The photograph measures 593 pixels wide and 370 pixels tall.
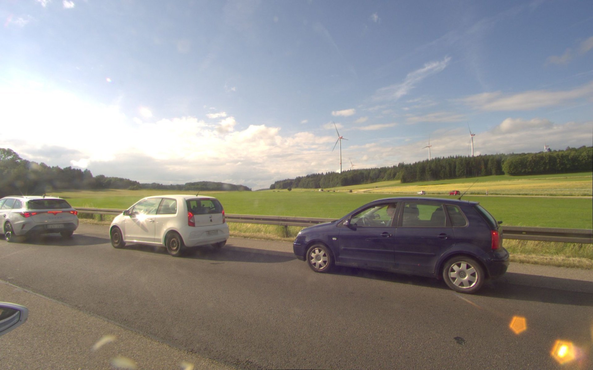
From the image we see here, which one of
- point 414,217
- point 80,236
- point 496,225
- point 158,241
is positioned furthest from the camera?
point 80,236

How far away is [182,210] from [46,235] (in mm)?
7508

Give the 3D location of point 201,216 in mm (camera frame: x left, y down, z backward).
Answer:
(2385, 619, -7621)

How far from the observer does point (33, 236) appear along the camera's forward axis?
10907mm

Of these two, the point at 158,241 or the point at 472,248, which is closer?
the point at 472,248

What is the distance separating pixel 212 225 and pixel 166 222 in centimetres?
108

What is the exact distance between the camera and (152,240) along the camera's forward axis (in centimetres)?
774

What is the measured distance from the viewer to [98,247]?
853 centimetres

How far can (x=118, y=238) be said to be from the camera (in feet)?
27.9

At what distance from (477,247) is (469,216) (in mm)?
462

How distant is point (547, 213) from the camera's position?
117 ft

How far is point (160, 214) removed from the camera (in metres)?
7.68

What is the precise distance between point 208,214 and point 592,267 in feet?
27.9

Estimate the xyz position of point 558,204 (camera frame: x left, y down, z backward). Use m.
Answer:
(-43.17, 2.23, -50.07)

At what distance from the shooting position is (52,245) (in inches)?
347

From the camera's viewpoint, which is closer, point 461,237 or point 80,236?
point 461,237

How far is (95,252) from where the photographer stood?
7786mm

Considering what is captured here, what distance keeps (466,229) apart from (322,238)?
95.6 inches

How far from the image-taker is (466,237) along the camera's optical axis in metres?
4.59

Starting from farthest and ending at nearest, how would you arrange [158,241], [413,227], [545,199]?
[545,199] → [158,241] → [413,227]

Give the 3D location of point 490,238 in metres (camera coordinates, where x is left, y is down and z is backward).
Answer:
(-2.85, 0.67, -4.46)

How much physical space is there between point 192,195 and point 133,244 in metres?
2.70

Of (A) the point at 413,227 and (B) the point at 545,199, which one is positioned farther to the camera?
(B) the point at 545,199
